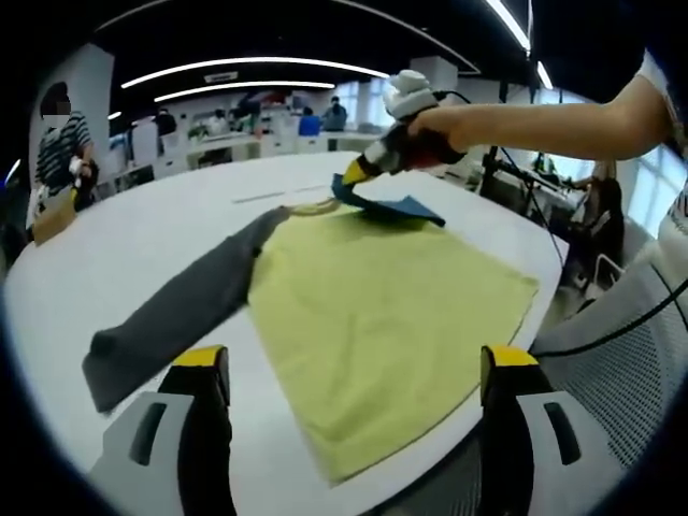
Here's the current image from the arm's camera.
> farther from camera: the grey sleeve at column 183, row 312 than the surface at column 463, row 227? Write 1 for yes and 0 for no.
0
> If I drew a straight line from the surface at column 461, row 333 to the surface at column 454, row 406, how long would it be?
Roughly 8.6 cm
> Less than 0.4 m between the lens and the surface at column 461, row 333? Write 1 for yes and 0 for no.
1
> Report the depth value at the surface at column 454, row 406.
Roughly 14.2 cm
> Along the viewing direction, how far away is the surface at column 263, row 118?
Roughly 442.1 cm
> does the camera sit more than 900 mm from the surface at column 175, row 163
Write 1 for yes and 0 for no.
1
